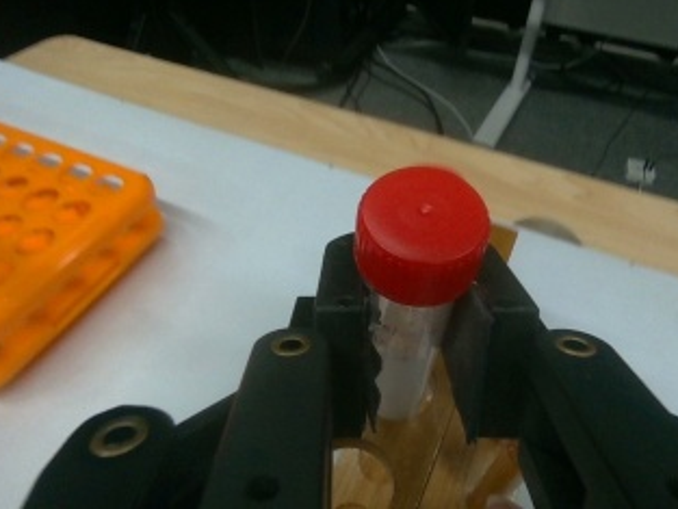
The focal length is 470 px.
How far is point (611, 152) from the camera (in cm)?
138.6
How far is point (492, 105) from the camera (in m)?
1.568
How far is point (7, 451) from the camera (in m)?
0.201
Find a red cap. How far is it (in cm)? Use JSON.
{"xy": [421, 215], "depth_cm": 7.7}
